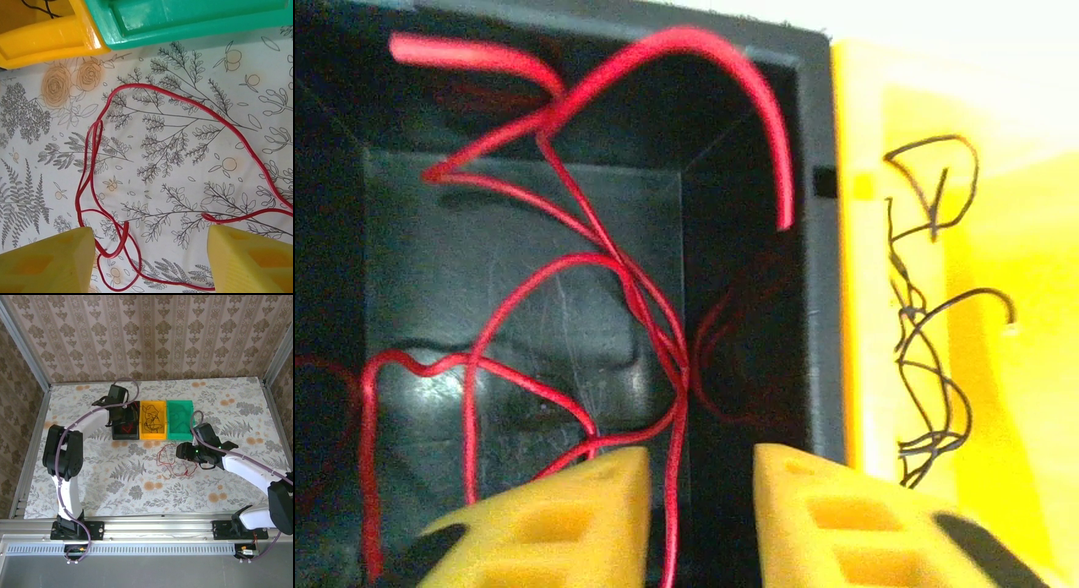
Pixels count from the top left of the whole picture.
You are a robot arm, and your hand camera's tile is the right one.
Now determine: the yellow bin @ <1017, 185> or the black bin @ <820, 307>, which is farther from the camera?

the yellow bin

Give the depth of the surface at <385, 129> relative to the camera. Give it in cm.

12.6 cm

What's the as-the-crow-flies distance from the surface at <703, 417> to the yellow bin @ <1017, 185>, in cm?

14.4 cm

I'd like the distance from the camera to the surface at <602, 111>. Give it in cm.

12.3 cm

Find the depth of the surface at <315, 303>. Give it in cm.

11.5 cm

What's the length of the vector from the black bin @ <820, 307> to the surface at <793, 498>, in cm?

4.2 cm

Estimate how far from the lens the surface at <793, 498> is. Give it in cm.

7.0 cm

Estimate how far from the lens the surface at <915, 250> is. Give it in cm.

20.1 cm

